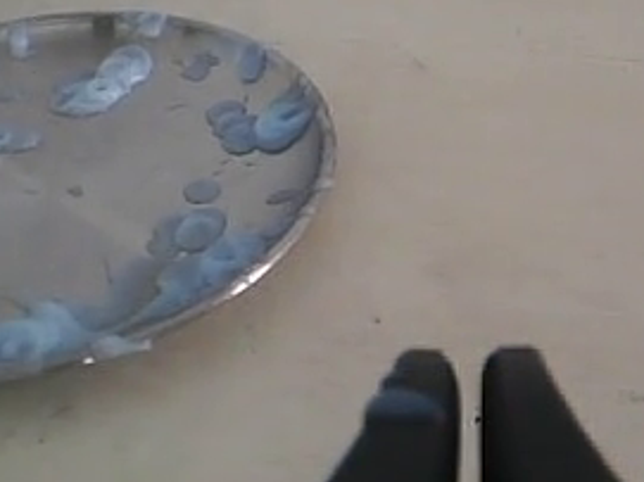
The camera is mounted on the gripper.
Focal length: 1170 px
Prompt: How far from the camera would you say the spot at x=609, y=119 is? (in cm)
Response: about 45.7 cm

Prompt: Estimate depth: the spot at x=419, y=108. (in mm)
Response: about 471 mm

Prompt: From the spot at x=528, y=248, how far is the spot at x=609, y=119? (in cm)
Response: about 8.8 cm

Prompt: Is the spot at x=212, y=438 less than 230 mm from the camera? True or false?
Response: false

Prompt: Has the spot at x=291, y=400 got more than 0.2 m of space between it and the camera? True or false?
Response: true

